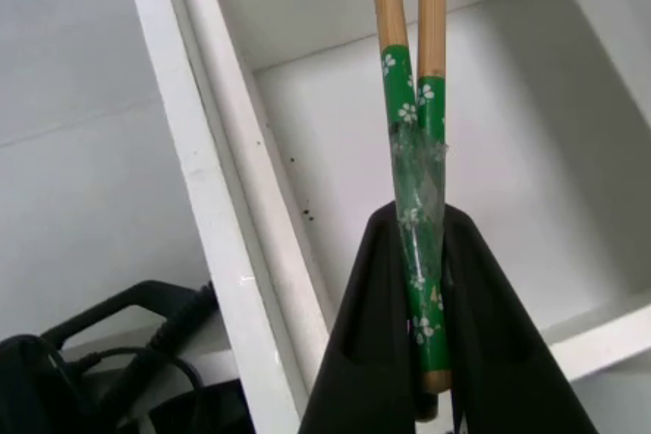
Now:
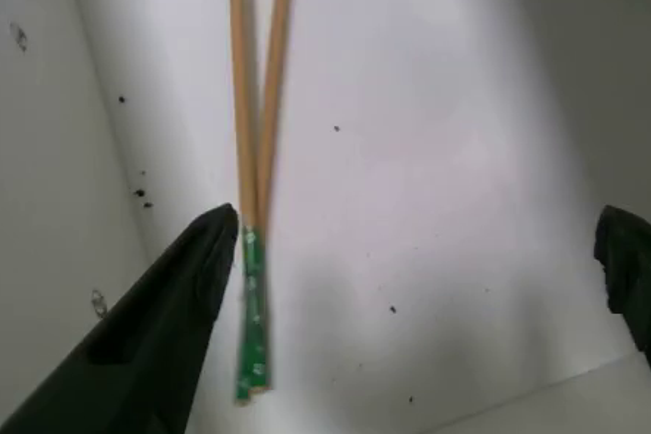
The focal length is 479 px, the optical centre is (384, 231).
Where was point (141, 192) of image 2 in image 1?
[307, 211]
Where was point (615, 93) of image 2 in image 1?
[588, 126]
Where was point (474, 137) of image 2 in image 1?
[508, 158]
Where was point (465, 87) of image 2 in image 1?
[500, 131]
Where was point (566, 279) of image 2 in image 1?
[573, 236]
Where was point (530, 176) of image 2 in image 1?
[543, 178]
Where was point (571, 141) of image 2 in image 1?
[565, 156]
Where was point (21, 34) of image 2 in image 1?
[266, 121]
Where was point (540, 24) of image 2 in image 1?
[539, 93]
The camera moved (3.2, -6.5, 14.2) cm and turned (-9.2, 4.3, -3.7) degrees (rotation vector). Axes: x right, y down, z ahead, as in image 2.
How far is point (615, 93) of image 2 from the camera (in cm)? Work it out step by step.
In image 1: (588, 126)
Lens distortion: small
Corrected for the turn = (588, 126) rotated by (9.2, -4.3, 3.7) degrees = (564, 59)
Disparity in x = 564 - 615 = -51 px
Pixels from centre = 564 - 384 = 180 px
Depth = (focal length * move right - pixels from centre * move ahead) / disparity = (479 * 3.2 - 180 * 14.2) / (-51) = (1532.8 - 2556) / (-51) = -1023.2 / (-51) = 20.1 cm
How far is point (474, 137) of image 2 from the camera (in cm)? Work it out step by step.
In image 1: (508, 158)
Lens distortion: small
Corrected for the turn = (508, 158) rotated by (9.2, -4.3, 3.7) degrees = (481, 86)
Disparity in y = 86 - 137 = -51 px
Pixels from centre = 86 - 231 = -145 px
Depth = (focal length * move down - pixels from centre * move ahead) / disparity = (479 * (-6.5) - (-145) * 14.2) / (-51) = (-3113.5 - (-2059)) / (-51) = -1054.5 / (-51) = 20.7 cm
